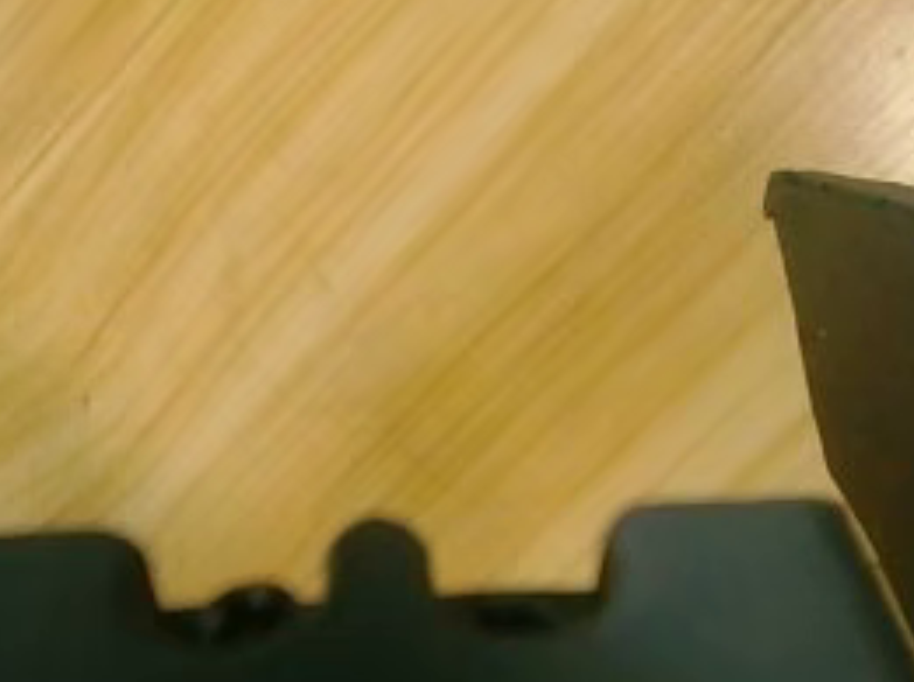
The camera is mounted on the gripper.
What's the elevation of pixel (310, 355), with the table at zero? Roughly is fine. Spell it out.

zero centimetres

